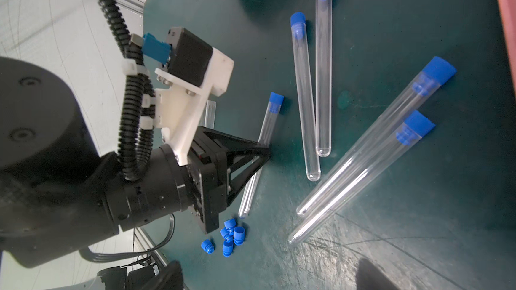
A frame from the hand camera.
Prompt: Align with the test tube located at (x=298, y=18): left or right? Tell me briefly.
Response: Right, as far as I can tell.

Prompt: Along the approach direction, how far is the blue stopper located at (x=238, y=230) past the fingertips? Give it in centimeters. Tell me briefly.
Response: It's 14.6 cm.

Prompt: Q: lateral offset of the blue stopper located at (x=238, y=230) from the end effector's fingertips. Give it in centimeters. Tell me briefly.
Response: Should be 3.9 cm left.

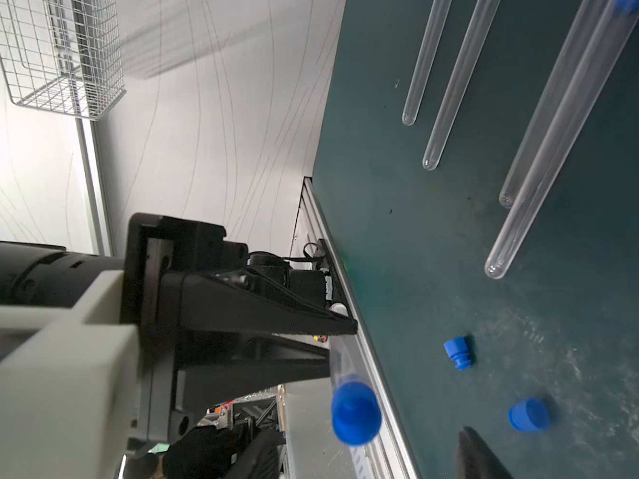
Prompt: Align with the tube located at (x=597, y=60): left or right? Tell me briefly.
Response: Right, as far as I can tell.

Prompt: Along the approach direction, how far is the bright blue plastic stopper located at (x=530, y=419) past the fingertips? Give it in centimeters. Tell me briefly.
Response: It's 6.0 cm.

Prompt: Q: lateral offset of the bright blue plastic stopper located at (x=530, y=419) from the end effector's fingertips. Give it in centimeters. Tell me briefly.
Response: Should be 9.1 cm right.

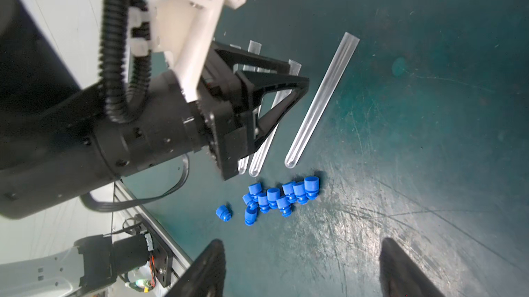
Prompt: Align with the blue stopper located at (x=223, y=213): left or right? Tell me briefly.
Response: Left, as far as I can tell.

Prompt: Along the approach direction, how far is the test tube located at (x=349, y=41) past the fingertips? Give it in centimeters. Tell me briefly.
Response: It's 18.8 cm.

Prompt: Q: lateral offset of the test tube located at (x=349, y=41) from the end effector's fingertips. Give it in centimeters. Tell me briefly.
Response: Should be 5.1 cm right.

